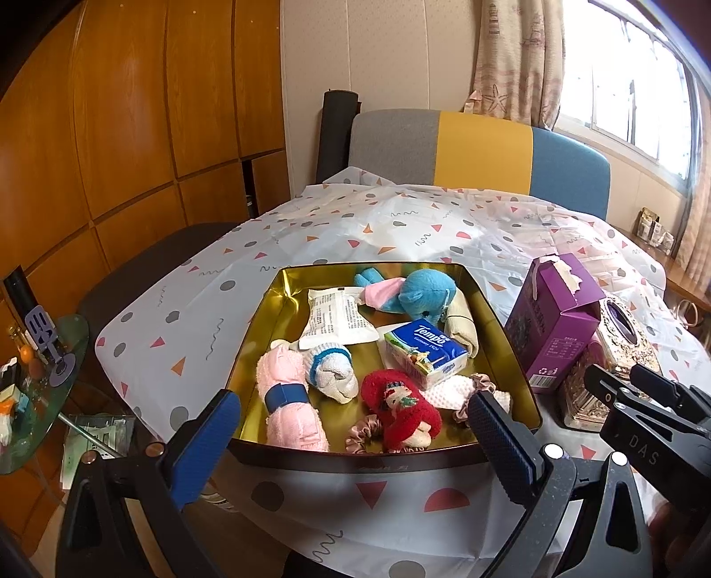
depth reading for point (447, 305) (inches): 12.2
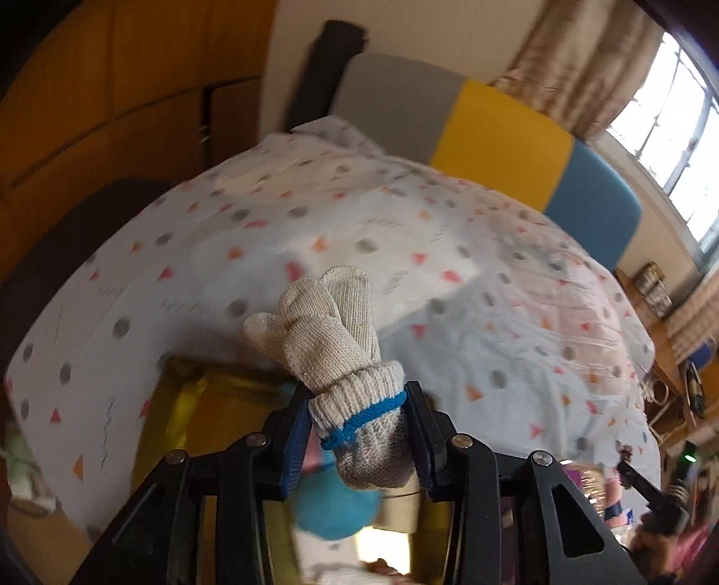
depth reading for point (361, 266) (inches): 15.2
